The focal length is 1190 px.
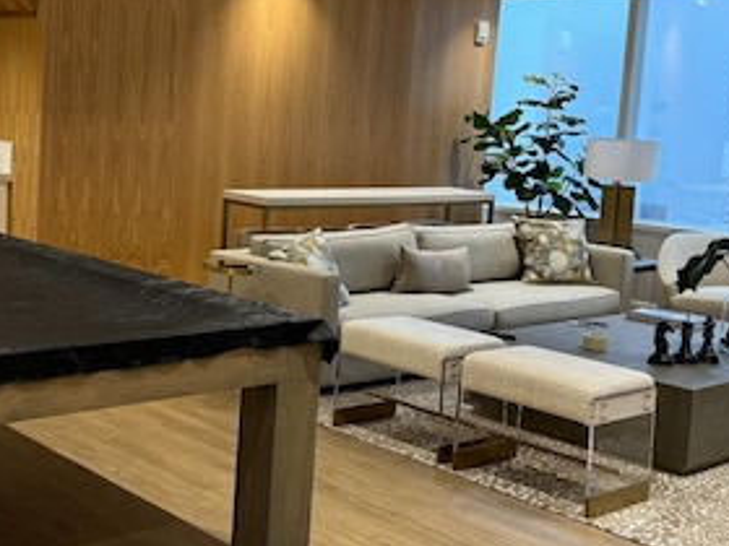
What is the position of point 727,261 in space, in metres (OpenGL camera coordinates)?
(2.19, 0.08, -7.56)

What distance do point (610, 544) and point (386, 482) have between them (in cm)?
86

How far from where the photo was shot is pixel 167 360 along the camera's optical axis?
10.4 feet

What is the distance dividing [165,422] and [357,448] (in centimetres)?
86

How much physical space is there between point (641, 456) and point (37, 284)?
2689 millimetres

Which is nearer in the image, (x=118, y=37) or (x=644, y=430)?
(x=644, y=430)

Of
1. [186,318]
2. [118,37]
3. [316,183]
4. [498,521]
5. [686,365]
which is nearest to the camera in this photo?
[186,318]

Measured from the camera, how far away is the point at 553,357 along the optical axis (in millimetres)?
4789

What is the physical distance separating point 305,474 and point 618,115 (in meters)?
6.62

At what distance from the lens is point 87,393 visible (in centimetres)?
306

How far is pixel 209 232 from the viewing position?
7.94 metres

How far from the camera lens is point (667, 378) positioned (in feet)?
16.8

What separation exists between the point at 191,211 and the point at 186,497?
148 inches

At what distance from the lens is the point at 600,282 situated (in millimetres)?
7340

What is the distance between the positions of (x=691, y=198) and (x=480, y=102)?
174 cm

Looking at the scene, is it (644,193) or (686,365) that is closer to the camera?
(686,365)

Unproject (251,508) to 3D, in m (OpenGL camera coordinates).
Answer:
(-0.35, -0.72, -3.64)

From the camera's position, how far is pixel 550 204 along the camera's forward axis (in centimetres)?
978

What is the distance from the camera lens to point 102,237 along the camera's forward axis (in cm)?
738

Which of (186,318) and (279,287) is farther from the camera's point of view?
(279,287)

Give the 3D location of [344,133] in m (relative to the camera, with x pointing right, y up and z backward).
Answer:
(-0.15, 1.01, -8.62)

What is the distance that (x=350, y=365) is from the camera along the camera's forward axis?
576 cm

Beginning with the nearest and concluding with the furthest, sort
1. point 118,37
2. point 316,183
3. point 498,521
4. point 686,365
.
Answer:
point 498,521 → point 686,365 → point 118,37 → point 316,183
